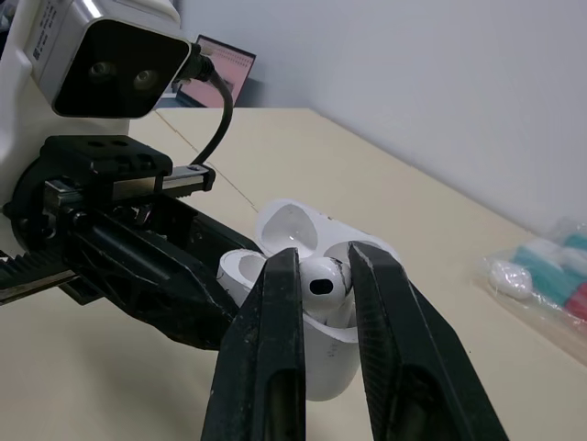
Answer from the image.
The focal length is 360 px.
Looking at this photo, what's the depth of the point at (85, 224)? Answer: The point at (85, 224) sits about 4.6 inches away.
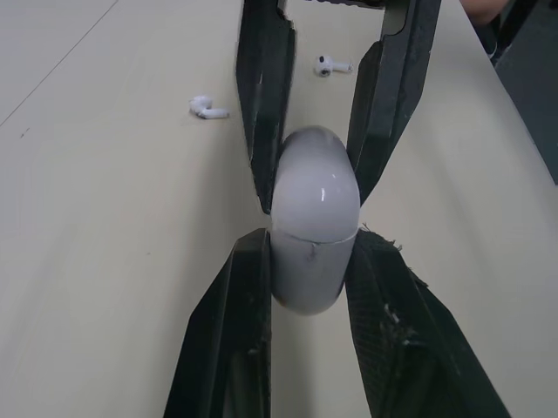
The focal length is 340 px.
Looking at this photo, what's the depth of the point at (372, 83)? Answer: The point at (372, 83) sits about 3.4 inches away.
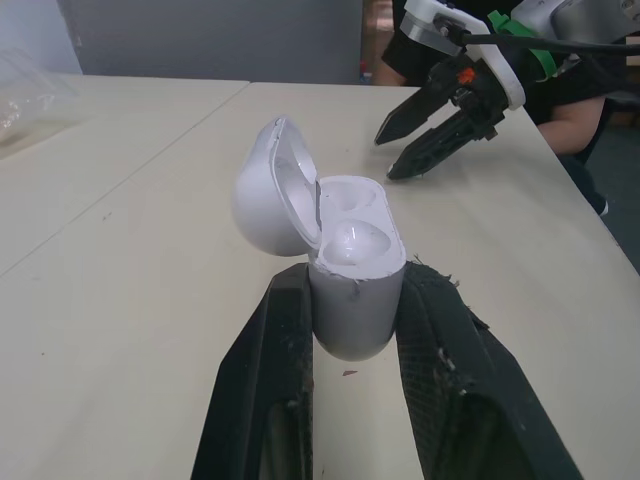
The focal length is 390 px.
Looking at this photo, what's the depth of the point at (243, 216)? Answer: The point at (243, 216) sits about 3.3 inches away.
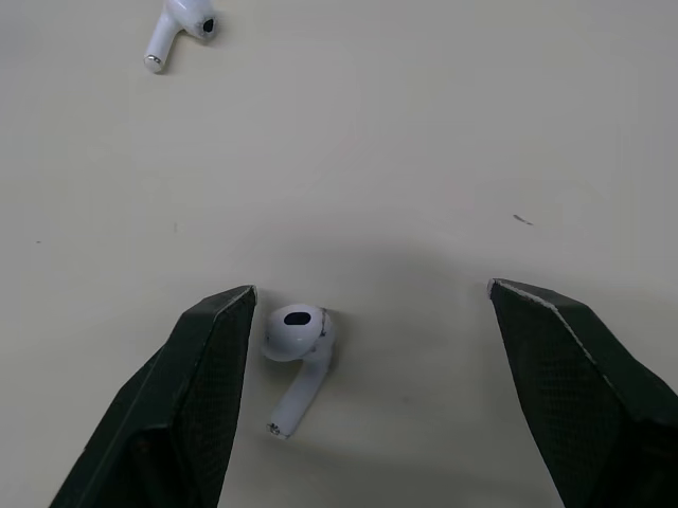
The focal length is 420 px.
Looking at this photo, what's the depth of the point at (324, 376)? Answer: The point at (324, 376) sits about 3.9 inches away.
